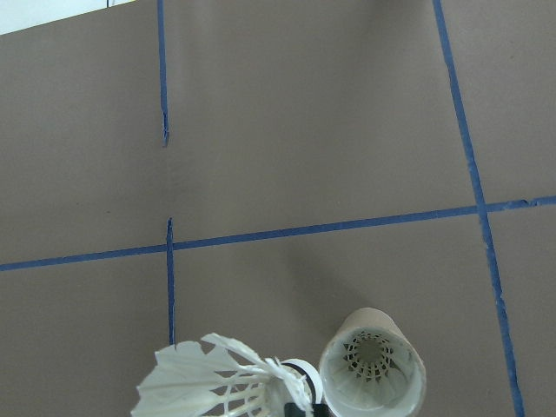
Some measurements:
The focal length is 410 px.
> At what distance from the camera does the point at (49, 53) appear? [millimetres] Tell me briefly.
Close to 662 millimeters.
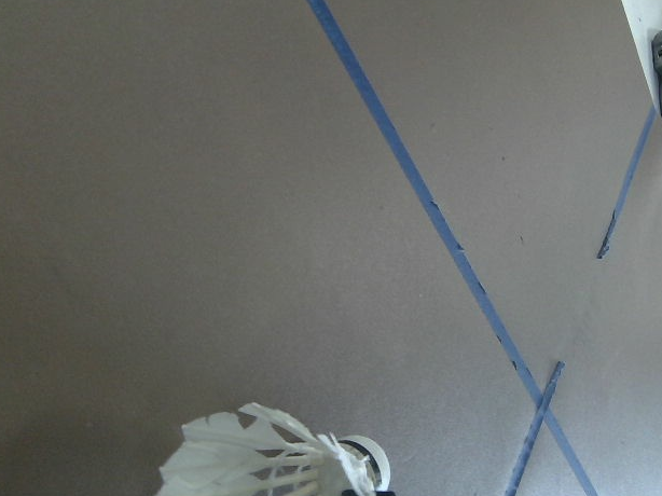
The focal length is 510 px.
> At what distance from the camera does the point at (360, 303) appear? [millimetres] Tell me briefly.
Close to 229 millimeters.
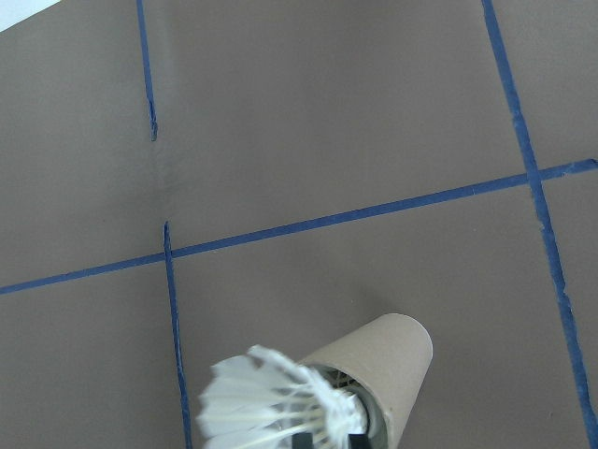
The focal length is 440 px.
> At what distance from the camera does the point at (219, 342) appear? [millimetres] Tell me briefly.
Close to 491 millimeters.
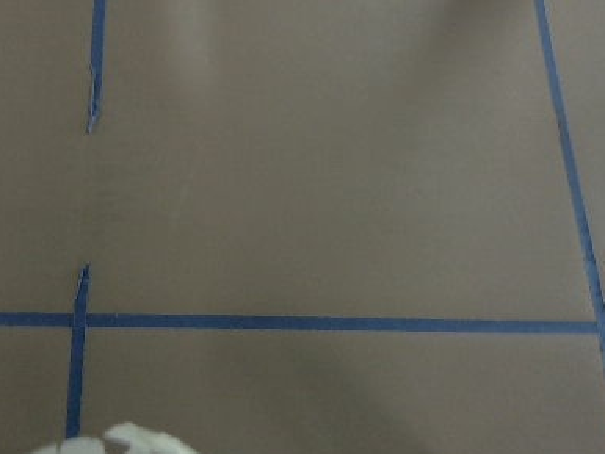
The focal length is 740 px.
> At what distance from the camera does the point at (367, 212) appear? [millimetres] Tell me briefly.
Close to 584 millimeters.
